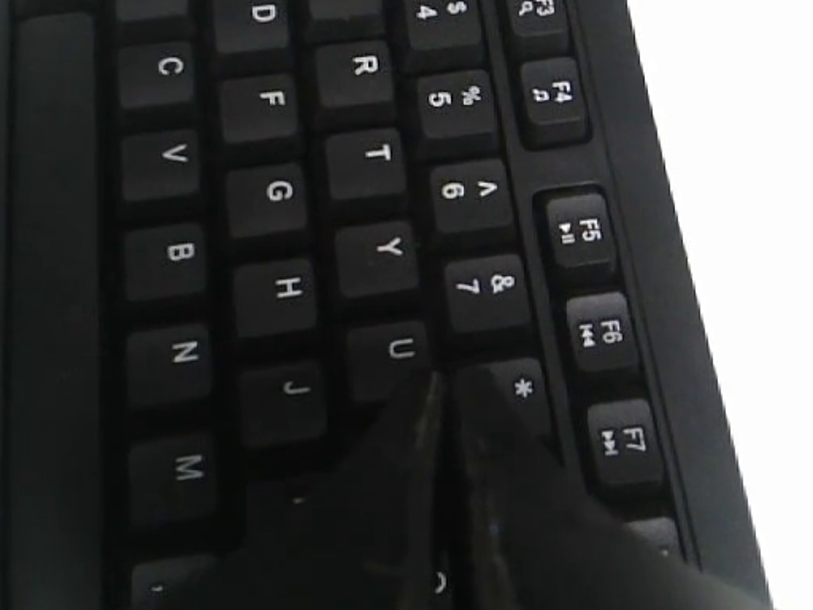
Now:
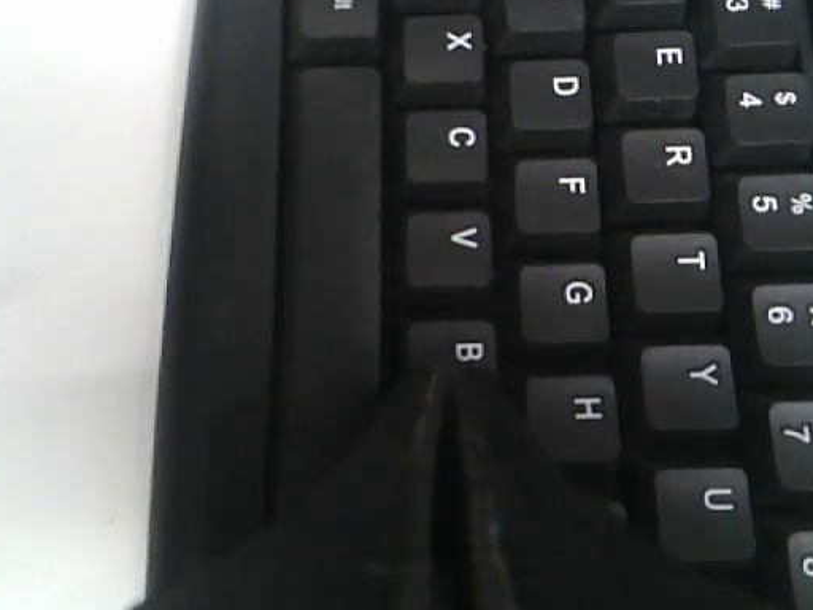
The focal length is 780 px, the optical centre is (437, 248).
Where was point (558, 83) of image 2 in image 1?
[256, 11]
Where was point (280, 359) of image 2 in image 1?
[9, 278]
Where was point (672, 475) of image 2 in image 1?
[360, 334]
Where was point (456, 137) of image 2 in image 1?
[165, 66]
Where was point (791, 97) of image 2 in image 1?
[462, 6]
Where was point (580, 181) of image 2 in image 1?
[279, 95]
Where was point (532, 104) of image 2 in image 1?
[234, 30]
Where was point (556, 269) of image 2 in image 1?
[259, 170]
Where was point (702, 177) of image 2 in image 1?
[386, 81]
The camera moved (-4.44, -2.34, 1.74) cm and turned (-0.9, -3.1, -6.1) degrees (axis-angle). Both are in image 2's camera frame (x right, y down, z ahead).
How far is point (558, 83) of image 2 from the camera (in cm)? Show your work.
In image 1: (256, 11)
Lens distortion: small
Without the rotation = (256, 11) rotated by (0.9, 3.1, 6.1) degrees = (326, -16)
Parallax in x = 326 - 558 = -232 px
Pixels from centre = 326 - 437 = -111 px
Depth = (focal length * move right - pixels from centre * move ahead) / parallax = (780 * (-4.44) - (-111) * 1.74) / (-232) = (-3463.2 - (-193.14)) / (-232) = -3270.06 / (-232) = 14.1 cm
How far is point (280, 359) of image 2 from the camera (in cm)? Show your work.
In image 1: (9, 278)
Lens distortion: small
Without the rotation = (9, 278) rotated by (0.9, 3.1, 6.1) degrees = (62, 223)
Parallax in x = 62 - 280 = -218 px
Pixels from centre = 62 - 437 = -375 px
Depth = (focal length * move right - pixels from centre * move ahead) / parallax = (780 * (-4.44) - (-375) * 1.74) / (-218) = (-3463.2 - (-652.5)) / (-218) = -2810.7 / (-218) = 12.9 cm
